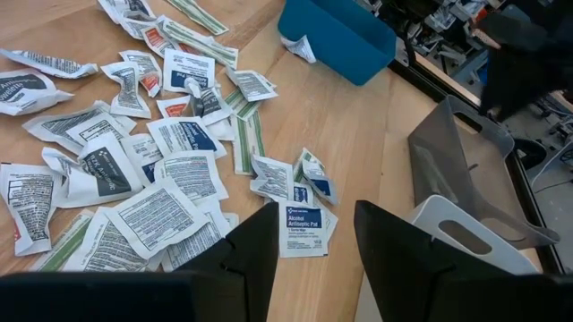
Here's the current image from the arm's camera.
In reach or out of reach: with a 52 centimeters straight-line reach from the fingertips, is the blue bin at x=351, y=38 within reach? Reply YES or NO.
YES.

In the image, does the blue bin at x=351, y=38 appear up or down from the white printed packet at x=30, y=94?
Up.

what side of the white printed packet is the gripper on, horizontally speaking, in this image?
Right.

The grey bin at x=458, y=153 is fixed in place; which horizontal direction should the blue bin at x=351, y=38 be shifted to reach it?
Right.

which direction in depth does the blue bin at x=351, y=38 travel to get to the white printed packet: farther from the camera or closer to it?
Closer.

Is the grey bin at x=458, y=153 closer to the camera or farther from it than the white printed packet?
Farther.

